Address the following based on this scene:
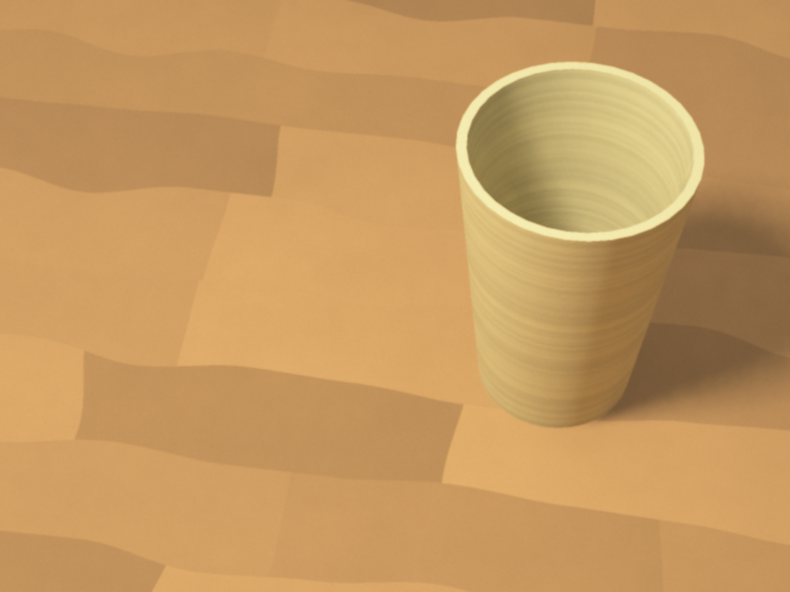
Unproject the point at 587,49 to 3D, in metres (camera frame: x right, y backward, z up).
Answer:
(0.076, -0.733, 0.098)

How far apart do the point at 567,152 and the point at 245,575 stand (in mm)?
170

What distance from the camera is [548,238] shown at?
0.53m

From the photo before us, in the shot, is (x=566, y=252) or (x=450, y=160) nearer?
(x=566, y=252)

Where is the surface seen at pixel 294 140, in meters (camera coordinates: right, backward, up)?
(-0.038, -0.700, 0.059)

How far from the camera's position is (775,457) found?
1.998 ft

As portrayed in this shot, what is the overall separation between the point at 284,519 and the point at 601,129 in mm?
161

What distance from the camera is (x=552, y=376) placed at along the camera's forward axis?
58.8 cm

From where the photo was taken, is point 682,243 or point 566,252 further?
point 682,243

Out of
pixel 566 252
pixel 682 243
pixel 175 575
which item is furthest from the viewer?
pixel 682 243

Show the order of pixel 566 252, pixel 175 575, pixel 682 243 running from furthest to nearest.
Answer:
pixel 682 243 → pixel 175 575 → pixel 566 252

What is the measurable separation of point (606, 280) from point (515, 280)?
2.8 centimetres

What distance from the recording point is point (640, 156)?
58.2 cm

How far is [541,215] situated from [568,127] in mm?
38

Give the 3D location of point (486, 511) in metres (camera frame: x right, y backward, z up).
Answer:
(0.030, -0.595, -0.070)

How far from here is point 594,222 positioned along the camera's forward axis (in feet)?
2.01

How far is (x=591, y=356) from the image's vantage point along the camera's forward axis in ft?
1.90

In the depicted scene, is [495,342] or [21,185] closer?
[495,342]

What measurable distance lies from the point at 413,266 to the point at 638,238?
0.14 metres

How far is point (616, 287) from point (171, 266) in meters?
0.18

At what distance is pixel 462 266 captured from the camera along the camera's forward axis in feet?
2.17

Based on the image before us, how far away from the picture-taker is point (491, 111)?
56.7cm

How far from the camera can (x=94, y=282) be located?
0.66m
